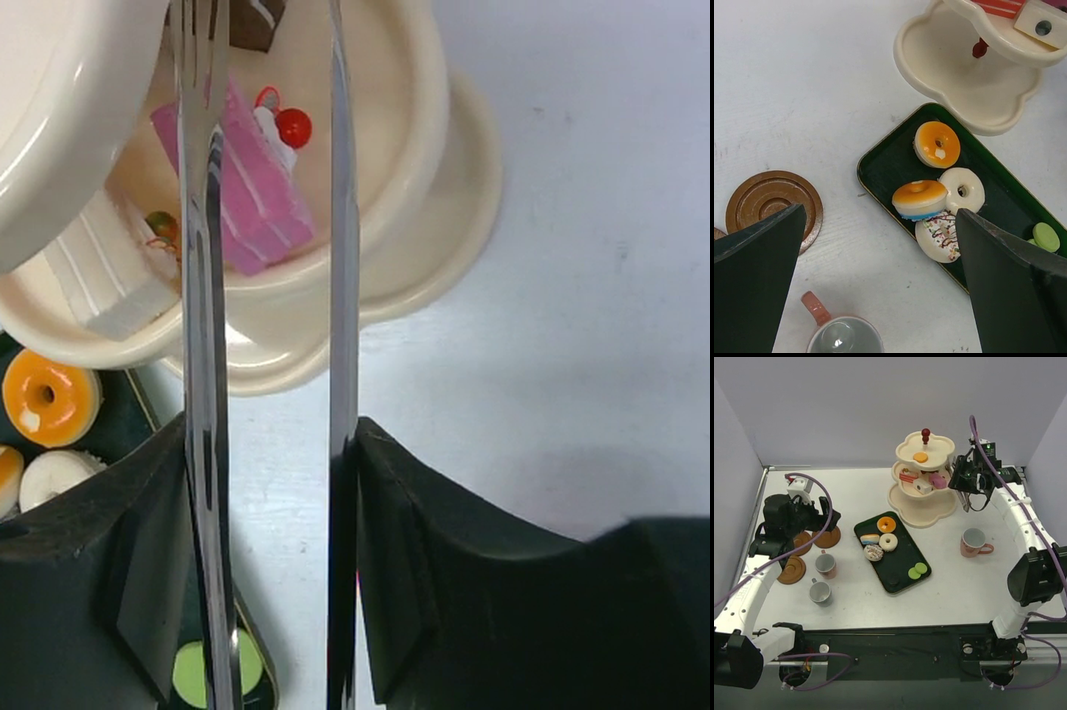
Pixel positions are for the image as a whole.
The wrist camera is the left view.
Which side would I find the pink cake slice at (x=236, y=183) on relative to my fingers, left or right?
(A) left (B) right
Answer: A
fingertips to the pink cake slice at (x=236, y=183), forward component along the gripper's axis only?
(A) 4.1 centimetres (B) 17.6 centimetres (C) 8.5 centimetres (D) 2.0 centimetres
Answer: C
